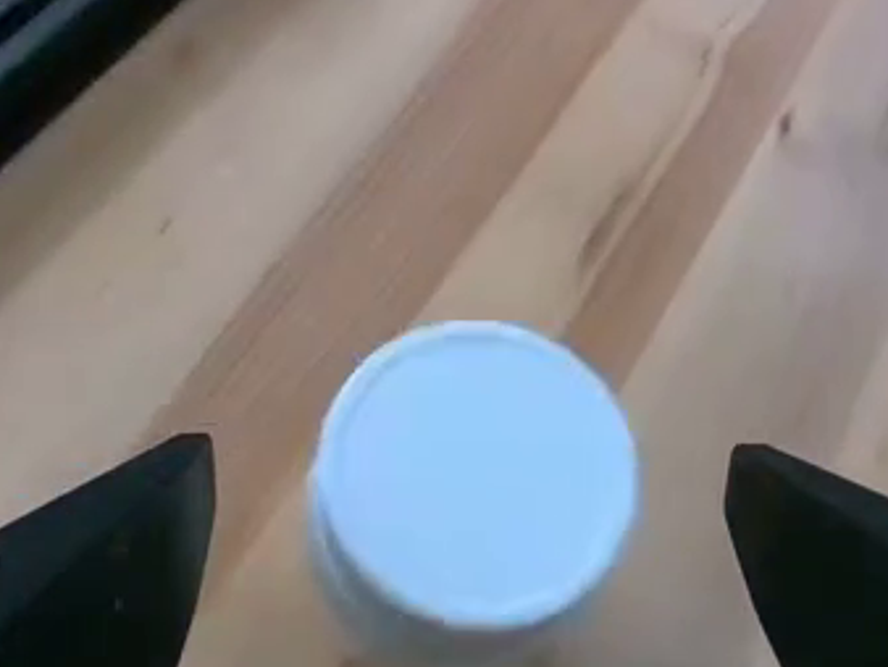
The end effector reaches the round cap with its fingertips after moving 0.3 centimetres left, 1.0 centimetres up and 1.3 centimetres back.
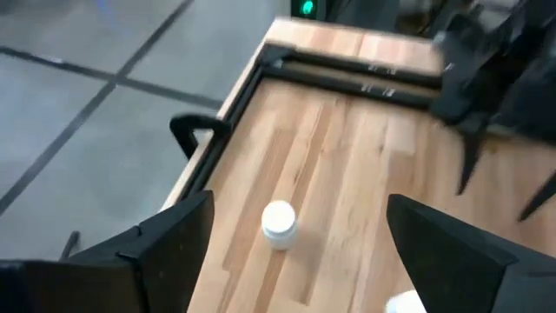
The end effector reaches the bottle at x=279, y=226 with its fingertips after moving 1.1 centimetres left, 11.6 centimetres down and 16.4 centimetres forward.
